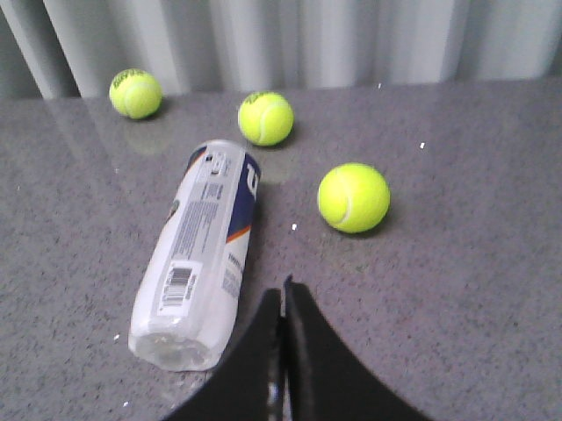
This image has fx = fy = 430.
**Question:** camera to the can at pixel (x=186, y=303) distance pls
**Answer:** approximately 28.8 cm

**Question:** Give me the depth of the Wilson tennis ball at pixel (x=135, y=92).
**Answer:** approximately 57.6 cm

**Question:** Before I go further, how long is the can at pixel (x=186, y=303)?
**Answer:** approximately 21.3 cm

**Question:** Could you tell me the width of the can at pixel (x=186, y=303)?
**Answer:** approximately 6.9 cm

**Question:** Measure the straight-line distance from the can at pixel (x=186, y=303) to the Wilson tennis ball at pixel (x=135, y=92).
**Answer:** approximately 38.0 cm

